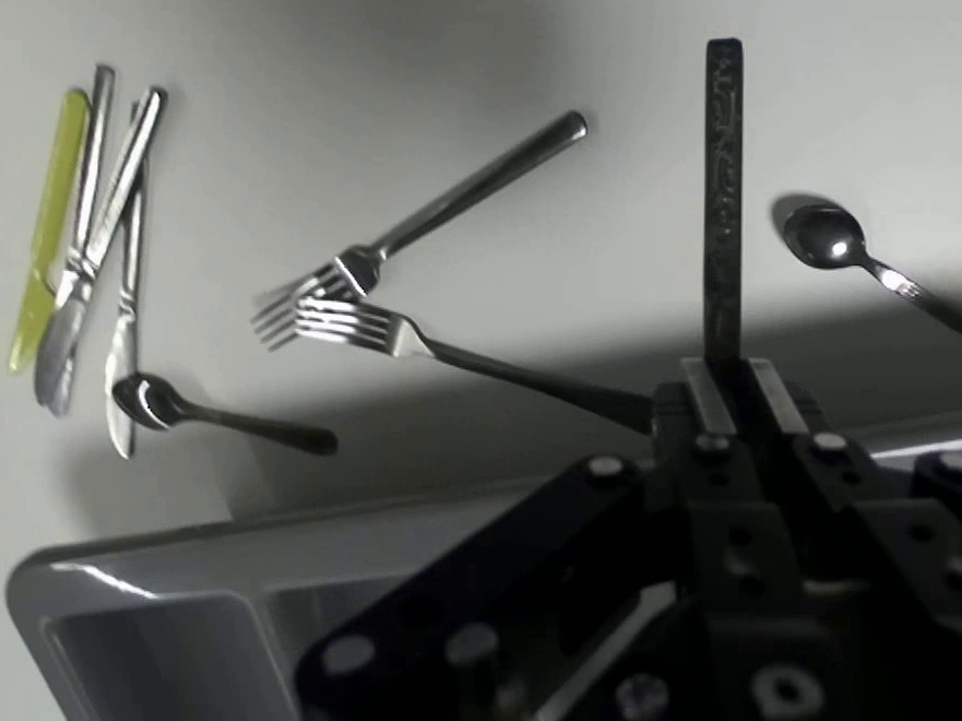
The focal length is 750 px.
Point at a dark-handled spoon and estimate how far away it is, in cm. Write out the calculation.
Location: (227, 417)
Edges: (115, 390), (326, 456)
Size in pixels = √((326 - 115)² + (456 - 390)²) = 221 px
Real size ≈ 12.8 cm
Distance from the camera = focal length × real size / size in pixels = 750 × 12.8 / 221 = 43.4 cm
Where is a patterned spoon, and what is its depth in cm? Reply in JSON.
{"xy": [723, 198], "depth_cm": 16.5}
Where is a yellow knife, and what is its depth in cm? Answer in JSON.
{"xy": [55, 198], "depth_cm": 40.6}
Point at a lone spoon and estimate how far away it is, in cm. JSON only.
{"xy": [890, 280], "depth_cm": 35.9}
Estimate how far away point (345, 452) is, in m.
0.43
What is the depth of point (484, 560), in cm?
9.9
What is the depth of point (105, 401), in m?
0.44
